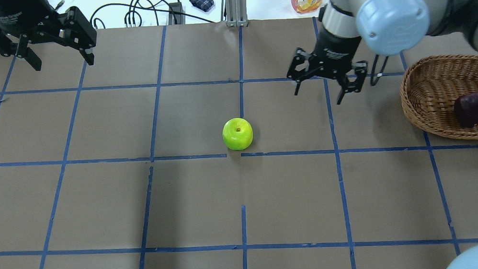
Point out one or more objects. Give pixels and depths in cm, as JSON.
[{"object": "black power adapter", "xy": [176, 12], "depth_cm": 117.9}, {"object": "orange juice bottle", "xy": [303, 0], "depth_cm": 115.2}, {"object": "aluminium frame post", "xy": [236, 13], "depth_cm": 102.3}, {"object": "dark blue pouch", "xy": [204, 3], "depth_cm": 121.0}]
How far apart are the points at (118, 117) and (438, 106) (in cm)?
88.4
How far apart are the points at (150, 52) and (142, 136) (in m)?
0.301
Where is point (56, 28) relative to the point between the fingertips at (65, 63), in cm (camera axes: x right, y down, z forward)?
3.0, -2.6, -8.5
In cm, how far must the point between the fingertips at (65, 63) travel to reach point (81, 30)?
10.5
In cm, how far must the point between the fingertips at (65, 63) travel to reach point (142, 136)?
36.6
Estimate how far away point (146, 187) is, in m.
0.862
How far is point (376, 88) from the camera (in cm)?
94.5
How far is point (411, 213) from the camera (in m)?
0.798
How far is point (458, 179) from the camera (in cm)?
82.9
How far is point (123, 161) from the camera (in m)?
0.900
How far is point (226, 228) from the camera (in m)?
0.804
